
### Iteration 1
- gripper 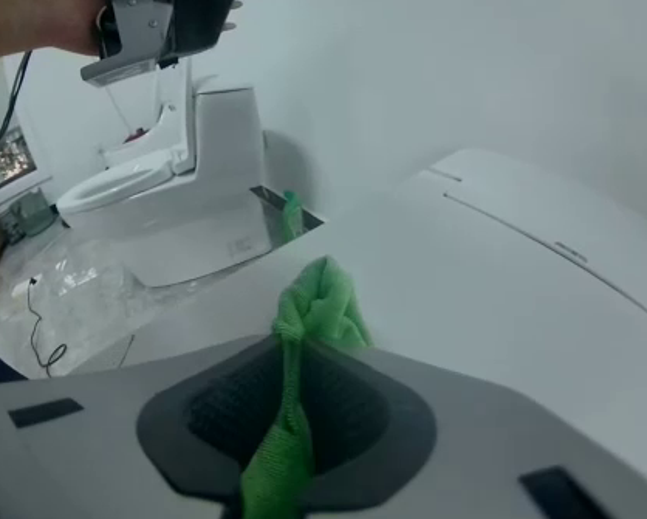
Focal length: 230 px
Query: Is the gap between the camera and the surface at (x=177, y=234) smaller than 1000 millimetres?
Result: yes

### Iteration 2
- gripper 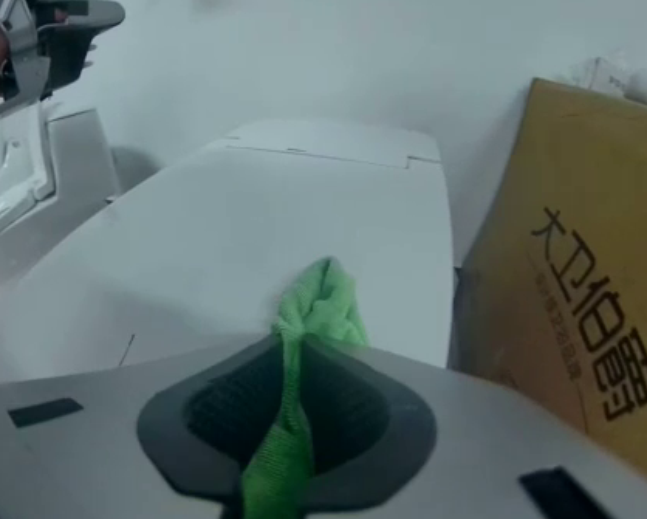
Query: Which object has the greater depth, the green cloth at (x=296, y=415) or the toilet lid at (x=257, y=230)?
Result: toilet lid
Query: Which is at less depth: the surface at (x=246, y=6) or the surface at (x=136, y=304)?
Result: surface at (x=136, y=304)

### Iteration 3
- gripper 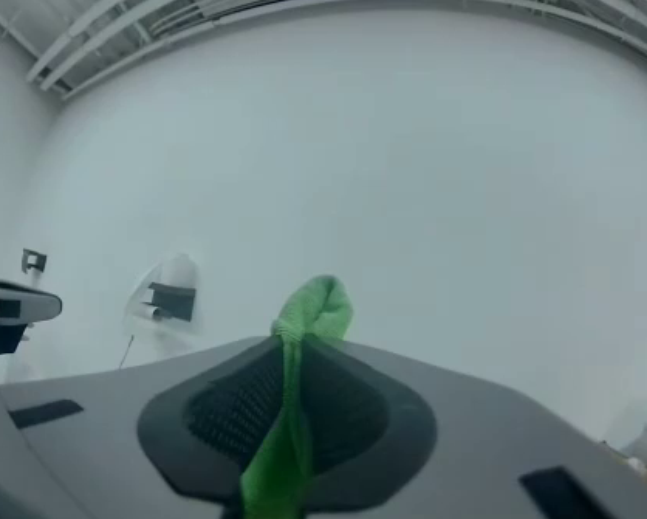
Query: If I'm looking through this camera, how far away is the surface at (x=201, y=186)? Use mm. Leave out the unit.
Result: 748
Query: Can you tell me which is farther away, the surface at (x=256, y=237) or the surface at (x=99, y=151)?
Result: surface at (x=99, y=151)
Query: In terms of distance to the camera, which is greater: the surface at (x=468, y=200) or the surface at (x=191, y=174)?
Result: surface at (x=191, y=174)
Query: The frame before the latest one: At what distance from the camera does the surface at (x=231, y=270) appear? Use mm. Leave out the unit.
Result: 171
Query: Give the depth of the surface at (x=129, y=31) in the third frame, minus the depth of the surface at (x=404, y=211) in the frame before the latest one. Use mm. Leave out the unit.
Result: 754
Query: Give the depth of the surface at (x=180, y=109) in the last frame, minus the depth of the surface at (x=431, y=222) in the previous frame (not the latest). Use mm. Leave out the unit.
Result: 656
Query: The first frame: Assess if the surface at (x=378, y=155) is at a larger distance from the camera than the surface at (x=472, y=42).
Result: yes
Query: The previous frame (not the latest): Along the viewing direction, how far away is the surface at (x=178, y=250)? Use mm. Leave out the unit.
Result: 183
